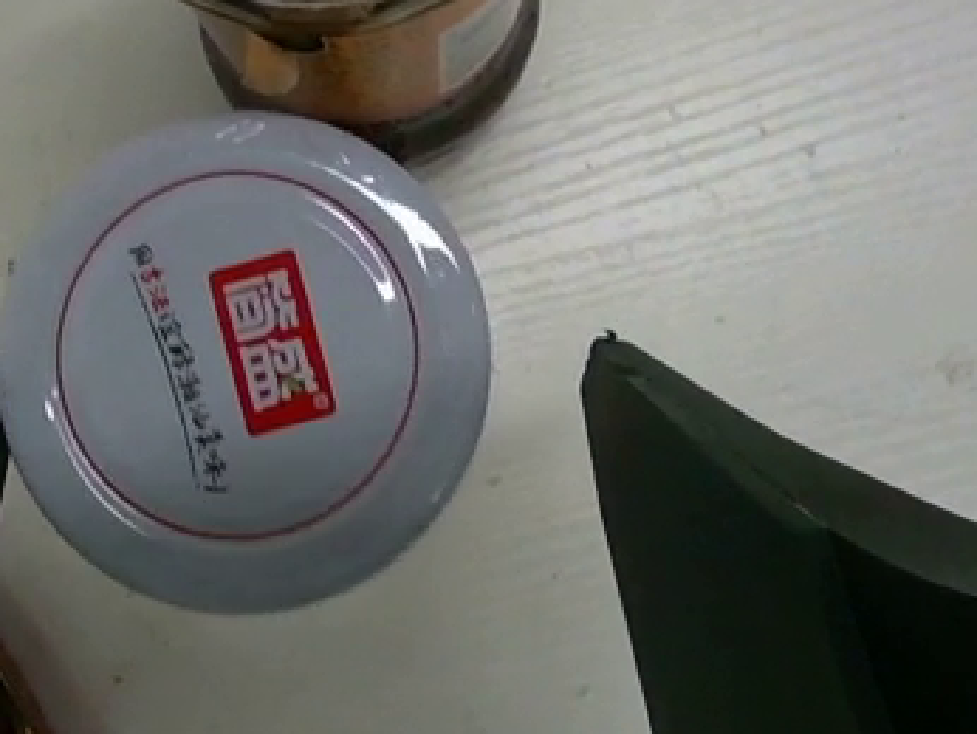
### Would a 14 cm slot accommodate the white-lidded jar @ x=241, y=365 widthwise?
Yes

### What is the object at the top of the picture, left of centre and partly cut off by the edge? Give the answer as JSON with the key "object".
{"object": "jar"}

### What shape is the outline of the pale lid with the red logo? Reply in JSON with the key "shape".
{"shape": "circle"}

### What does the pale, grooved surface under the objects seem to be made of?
It seems to be made of wood, or something with a wood-grain finish, painted white.

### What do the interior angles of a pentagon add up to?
The interior angles of a pentagon add up to 540 degrees.

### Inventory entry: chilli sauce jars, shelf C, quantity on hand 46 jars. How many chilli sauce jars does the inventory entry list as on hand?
The entry lists 46 jars on hand.

